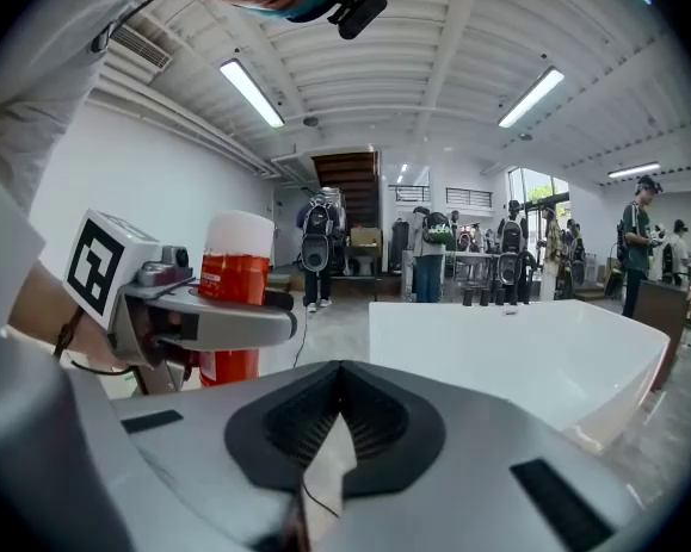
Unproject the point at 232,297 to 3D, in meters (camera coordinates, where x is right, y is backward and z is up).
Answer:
(-0.091, -0.129, -0.018)

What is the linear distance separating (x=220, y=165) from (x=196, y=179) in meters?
0.649

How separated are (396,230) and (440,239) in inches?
54.43

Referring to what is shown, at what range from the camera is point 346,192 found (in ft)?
13.877

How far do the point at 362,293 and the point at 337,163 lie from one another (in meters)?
2.868

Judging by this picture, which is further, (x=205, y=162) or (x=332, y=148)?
(x=332, y=148)

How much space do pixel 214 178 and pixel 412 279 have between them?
3.681 metres

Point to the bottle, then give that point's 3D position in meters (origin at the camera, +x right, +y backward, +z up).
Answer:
(233, 278), at (-0.090, -0.130, -0.002)

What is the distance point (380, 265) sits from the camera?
3.368 meters

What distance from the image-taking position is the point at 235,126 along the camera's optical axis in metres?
2.184

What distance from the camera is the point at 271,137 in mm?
2707

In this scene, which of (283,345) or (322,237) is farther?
(322,237)

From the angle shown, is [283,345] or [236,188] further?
[236,188]

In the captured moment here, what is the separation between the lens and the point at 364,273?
132.75 inches

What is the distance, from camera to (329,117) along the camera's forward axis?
7.508ft

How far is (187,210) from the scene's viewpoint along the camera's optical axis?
1.996 m

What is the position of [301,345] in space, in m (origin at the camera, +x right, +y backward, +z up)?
(-0.395, -1.531, -0.626)

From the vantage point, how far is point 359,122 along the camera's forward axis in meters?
2.433
